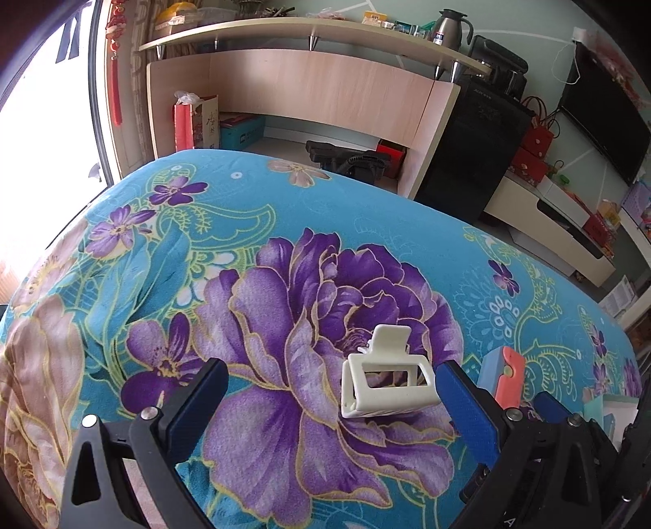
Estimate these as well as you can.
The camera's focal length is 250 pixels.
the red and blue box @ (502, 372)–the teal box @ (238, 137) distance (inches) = 56.7
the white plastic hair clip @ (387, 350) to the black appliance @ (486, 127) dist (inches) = 43.7
